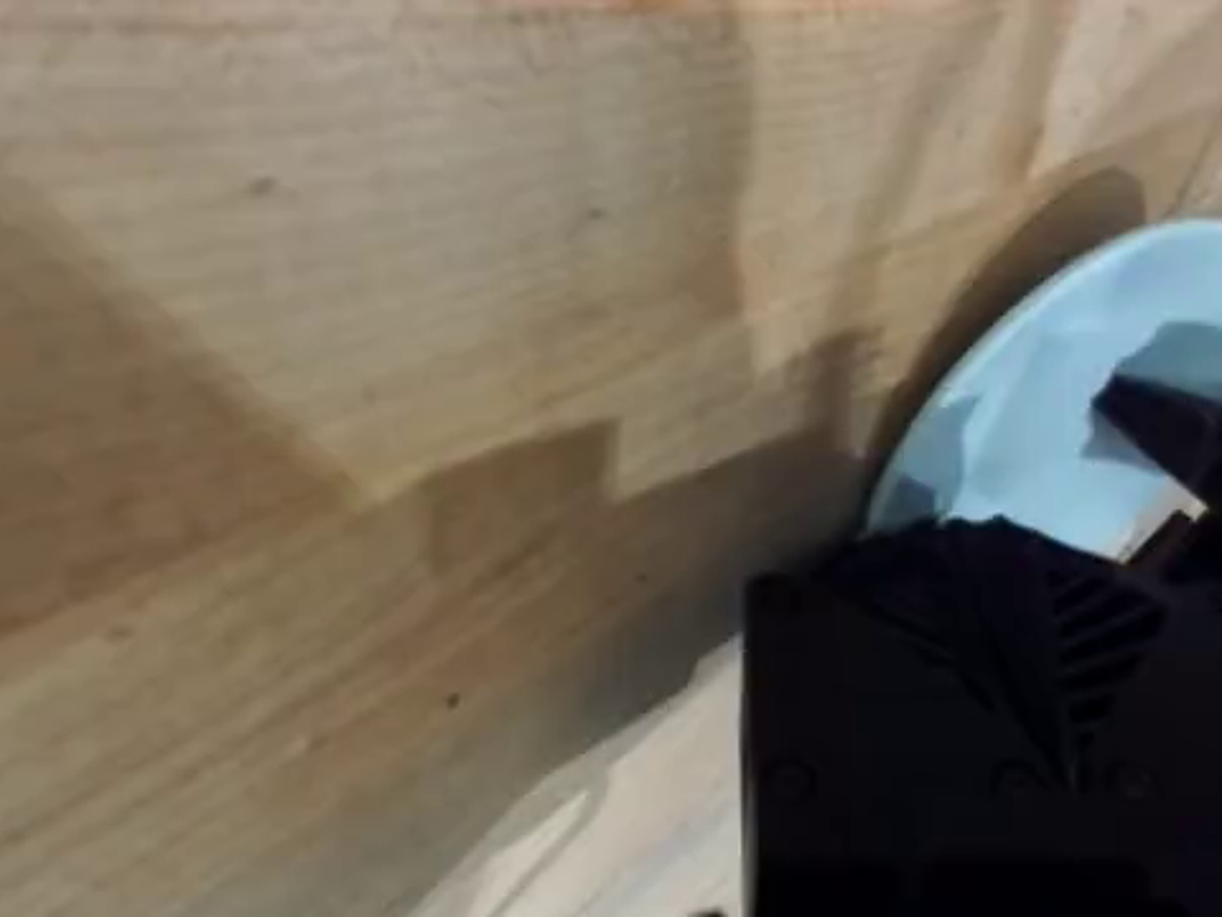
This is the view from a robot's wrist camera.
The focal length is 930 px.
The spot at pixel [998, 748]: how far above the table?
It's 5.7 cm up.
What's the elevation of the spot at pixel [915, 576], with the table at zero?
It's 3.2 cm up.
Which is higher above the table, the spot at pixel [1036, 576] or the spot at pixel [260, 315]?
It's the spot at pixel [1036, 576].
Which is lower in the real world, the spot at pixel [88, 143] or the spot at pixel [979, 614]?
The spot at pixel [88, 143] is lower.
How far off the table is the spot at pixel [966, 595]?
It's 3.9 cm up.
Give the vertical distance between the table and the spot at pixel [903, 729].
Its height is 4.8 cm.
